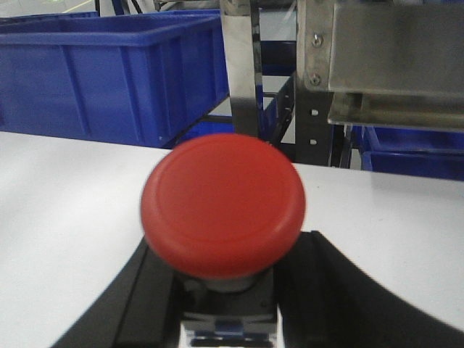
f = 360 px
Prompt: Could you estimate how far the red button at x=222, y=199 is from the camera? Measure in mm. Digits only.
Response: 77

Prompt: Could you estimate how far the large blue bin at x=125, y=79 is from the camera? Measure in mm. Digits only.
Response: 503

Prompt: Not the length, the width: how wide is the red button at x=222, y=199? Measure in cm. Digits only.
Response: 3.6

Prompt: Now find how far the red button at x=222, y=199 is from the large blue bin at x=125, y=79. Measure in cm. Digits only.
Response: 46.8

